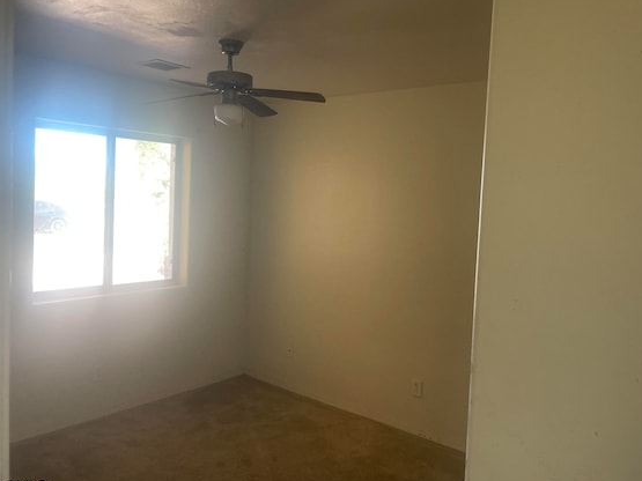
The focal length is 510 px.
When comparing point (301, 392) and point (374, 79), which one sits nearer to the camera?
point (374, 79)

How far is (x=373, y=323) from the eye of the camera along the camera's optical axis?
4105 millimetres

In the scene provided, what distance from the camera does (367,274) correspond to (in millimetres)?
4126

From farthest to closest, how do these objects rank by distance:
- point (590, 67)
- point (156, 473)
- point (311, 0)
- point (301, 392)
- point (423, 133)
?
point (301, 392) > point (423, 133) > point (156, 473) > point (311, 0) > point (590, 67)

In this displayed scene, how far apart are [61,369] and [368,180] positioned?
8.75ft

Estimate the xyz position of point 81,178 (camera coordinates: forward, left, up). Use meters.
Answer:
(3.82, 1.77, 0.46)

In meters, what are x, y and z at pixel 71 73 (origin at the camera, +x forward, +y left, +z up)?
(3.60, 1.75, 1.17)

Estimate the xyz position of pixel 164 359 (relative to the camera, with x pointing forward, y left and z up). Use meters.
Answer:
(4.38, 1.32, -1.00)

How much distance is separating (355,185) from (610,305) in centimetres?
340

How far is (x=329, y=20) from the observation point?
242 cm

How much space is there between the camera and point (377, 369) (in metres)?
4.09

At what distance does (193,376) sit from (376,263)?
196cm

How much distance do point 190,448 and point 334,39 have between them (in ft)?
9.17

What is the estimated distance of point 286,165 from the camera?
184 inches

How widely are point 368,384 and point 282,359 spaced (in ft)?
3.11

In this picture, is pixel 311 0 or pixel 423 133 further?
pixel 423 133

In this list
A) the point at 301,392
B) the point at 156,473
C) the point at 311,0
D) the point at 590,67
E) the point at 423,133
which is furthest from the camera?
the point at 301,392

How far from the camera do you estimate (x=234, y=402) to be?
14.3 feet

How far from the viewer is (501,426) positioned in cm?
93

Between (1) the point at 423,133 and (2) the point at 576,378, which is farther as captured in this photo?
(1) the point at 423,133

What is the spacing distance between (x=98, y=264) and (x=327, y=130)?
2128 mm

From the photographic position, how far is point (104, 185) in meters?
3.96

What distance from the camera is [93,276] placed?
3.96 metres
